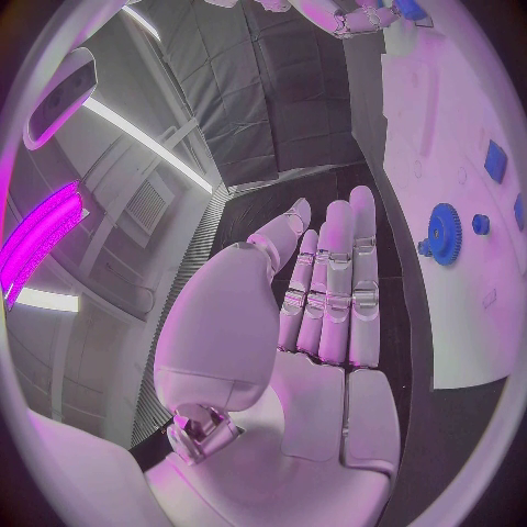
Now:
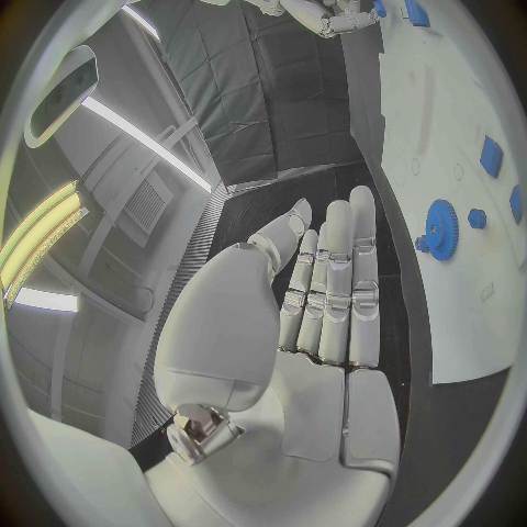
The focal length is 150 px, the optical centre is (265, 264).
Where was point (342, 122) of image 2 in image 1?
[343, 123]
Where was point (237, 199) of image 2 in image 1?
[238, 200]
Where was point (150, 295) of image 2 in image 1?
[151, 296]
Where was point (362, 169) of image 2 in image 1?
[364, 170]
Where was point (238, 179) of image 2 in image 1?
[239, 180]
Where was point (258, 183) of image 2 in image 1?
[258, 184]
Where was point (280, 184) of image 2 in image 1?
[281, 185]
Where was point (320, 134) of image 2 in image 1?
[321, 135]
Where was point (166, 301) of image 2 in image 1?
[167, 302]
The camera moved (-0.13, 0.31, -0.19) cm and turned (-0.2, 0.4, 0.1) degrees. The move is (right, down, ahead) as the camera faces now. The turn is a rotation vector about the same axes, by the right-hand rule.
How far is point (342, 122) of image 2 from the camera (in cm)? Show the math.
Same point in image 1: (343, 123)
Lens distortion: too large to triangulate
Estimated depth ≈ 79.4 cm
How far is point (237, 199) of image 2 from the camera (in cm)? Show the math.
Same point in image 1: (238, 200)
Lens distortion: too large to triangulate
Estimated depth ≈ 137.9 cm
